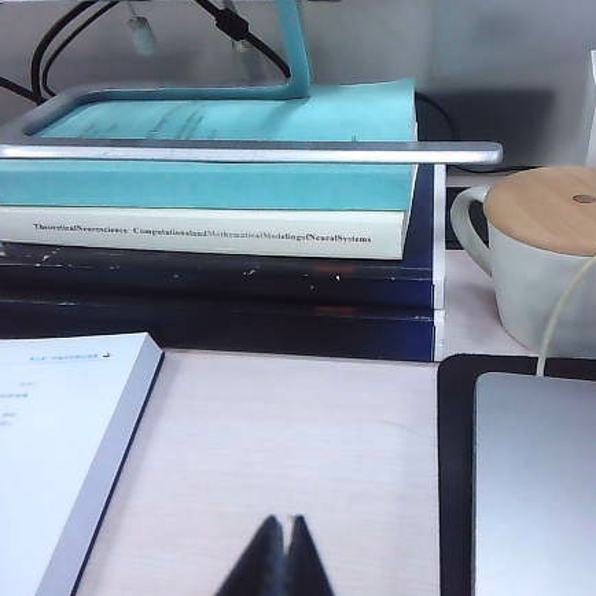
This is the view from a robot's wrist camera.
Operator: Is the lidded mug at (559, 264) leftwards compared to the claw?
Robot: No
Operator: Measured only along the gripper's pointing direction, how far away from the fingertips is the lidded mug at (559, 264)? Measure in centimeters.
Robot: 21.0
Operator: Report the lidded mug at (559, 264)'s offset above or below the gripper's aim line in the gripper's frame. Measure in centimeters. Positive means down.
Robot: 7.4
